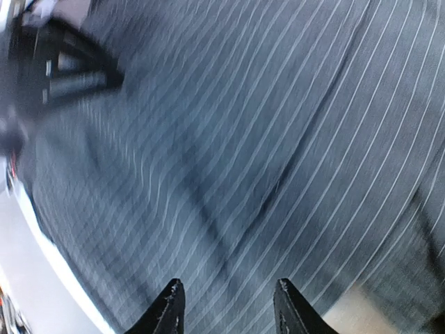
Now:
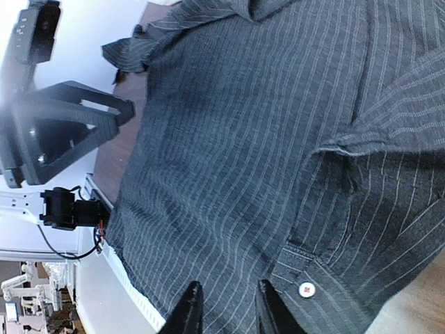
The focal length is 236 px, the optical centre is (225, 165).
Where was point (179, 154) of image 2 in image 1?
hidden
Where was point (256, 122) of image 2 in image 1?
[218, 42]
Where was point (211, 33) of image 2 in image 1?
out of view
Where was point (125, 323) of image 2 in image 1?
[35, 276]
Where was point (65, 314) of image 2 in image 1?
out of view
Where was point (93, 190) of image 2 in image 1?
[10, 116]
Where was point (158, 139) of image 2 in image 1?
hidden
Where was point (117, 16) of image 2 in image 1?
out of view
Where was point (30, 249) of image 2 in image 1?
out of view
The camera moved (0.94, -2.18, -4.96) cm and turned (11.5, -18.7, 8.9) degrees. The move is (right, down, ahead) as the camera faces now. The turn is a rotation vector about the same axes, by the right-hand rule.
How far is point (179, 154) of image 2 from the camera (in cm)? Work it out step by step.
Match in image 1: hidden, so can't triangulate
Estimated depth: about 31.8 cm
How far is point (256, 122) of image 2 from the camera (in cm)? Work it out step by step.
Match in image 1: (218, 42)
Lens distortion: too large to triangulate
Estimated depth: about 23.4 cm
